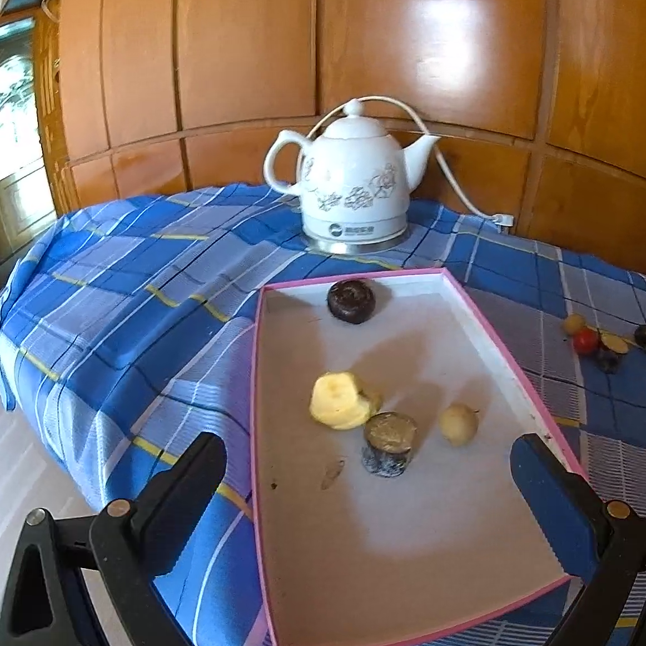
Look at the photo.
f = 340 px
For this image, determine the depth of the pink-edged white board. Report lengths in cm.
15.8 cm.
For this image, determine the depth of the blue checked cloth at (121, 326). Report lengths in cm.
30.0 cm.
For this image, determine the depth of the dark fruit at (349, 301). Report lengths in cm.
31.0 cm.
For this image, determine the depth of the small tan round fruit at (458, 422). Report lengths in cm.
20.9 cm.
For this image, determine the depth of the white electric kettle. Report lengths in cm.
38.0 cm.
